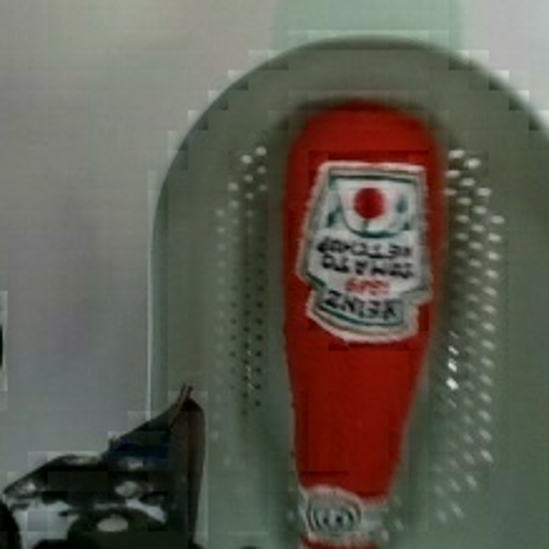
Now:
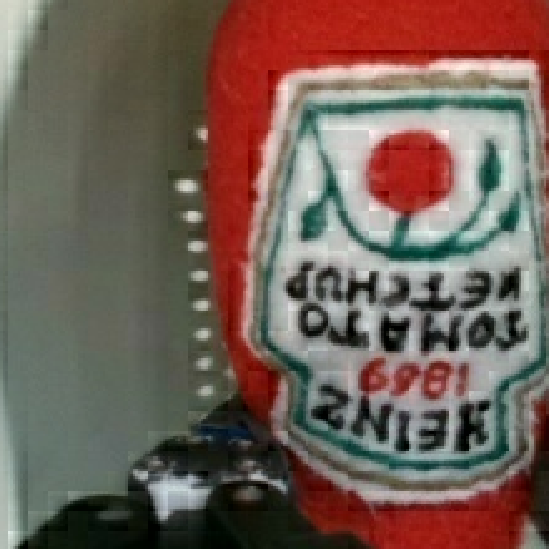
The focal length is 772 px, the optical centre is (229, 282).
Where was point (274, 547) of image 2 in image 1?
on the gripper
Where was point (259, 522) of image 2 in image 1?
on the gripper
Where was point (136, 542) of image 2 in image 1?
on the gripper
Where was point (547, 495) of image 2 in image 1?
on the gripper
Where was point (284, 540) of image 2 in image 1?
on the gripper
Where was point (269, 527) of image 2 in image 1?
on the gripper
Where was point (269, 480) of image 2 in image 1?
on the gripper
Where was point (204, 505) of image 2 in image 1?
on the gripper
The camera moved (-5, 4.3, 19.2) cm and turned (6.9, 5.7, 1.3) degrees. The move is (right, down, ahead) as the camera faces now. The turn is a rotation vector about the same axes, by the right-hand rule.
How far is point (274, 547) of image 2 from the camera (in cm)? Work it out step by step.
Same point in image 1: it moves with the camera, so can't triangulate
Depth ≈ 9.1 cm
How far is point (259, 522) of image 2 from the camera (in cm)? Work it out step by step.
Same point in image 1: it moves with the camera, so can't triangulate
Depth ≈ 10.3 cm
